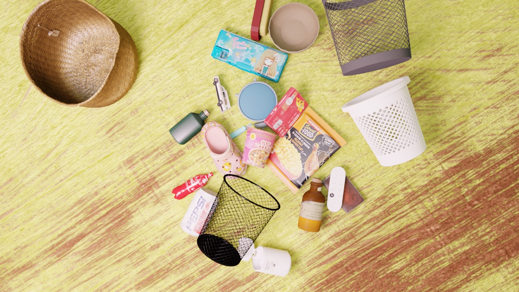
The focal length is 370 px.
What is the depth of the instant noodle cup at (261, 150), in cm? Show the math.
Endpoints: (262, 129), (253, 166)
True size ~ 11.2 cm
Apparent size = sqrt((262 - 253)**2 + (166 - 129)**2) = 38 px
Depth = focal length * true size / apparent size = 370 * 11.2 / 38 = 109.1 cm
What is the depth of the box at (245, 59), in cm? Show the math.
Endpoints: (215, 43), (283, 68)
True size ~ 22.6 cm
Apparent size = sqrt((283 - 215)**2 + (68 - 43)**2) = 72 px
Depth = focal length * true size / apparent size = 370 * 22.6 / 72 = 116.1 cm
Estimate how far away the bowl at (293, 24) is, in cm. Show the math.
Endpoints: (268, 27), (319, 27)
True size ~ 15.5 cm
Apparent size = 319 - 268 = 51 px
Depth = focal length * true size / apparent size = 370 * 15.5 / 51 = 112.5 cm
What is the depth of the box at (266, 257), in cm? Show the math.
Endpoints: (242, 256), (290, 269)
True size ~ 15.0 cm
Apparent size = sqrt((290 - 242)**2 + (269 - 256)**2) = 50 px
Depth = focal length * true size / apparent size = 370 * 15.0 / 50 = 111.0 cm
